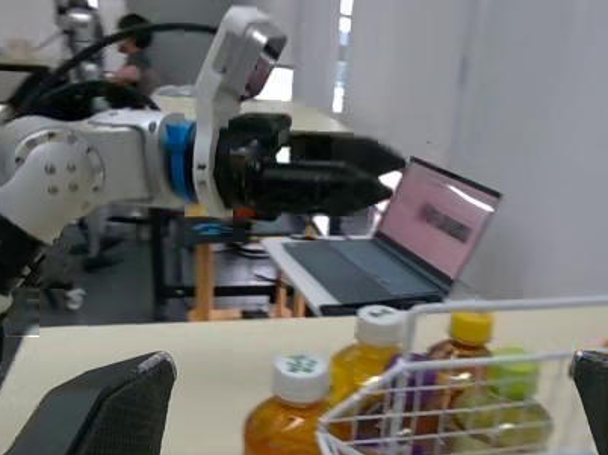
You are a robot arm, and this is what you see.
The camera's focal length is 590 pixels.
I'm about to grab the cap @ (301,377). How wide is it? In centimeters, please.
about 3.1 centimeters

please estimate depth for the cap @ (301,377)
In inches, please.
about 12.7 inches

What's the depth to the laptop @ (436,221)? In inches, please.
about 49.1 inches

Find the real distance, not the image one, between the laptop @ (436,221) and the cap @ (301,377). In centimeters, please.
about 98.3 centimeters

